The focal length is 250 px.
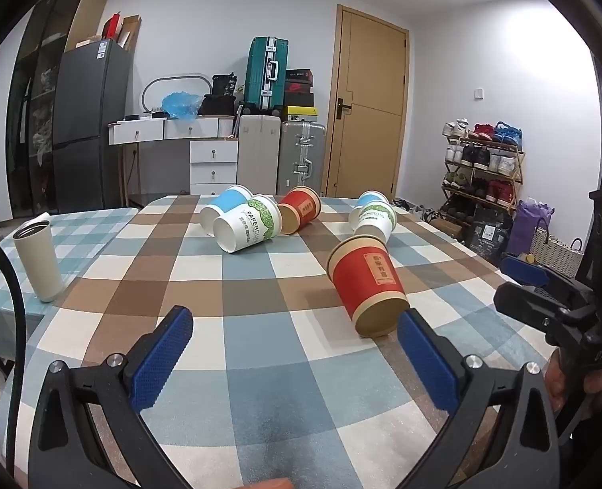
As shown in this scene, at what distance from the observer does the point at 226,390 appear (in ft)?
0.49

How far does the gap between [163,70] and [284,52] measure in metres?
1.09

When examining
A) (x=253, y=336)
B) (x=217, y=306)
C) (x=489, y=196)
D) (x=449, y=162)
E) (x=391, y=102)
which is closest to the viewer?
(x=253, y=336)

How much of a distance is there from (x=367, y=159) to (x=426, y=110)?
2.972ft

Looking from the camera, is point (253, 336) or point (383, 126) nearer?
point (253, 336)

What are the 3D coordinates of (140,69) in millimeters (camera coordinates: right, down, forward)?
(-1436, -1558, 1405)

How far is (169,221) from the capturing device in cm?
42.3

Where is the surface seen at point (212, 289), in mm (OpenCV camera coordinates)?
(-98, 51, 258)

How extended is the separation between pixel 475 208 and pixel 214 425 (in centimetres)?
205.1

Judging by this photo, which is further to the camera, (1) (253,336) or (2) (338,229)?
(2) (338,229)

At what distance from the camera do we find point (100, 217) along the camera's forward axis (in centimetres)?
61.8

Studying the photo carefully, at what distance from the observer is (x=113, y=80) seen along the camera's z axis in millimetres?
1137

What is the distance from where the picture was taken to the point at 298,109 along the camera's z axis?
1.71 meters

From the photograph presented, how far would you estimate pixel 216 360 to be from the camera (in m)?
0.17

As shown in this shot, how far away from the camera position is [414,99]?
2262 mm

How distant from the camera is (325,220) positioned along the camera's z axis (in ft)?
1.69

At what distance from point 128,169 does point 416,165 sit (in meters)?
2.92
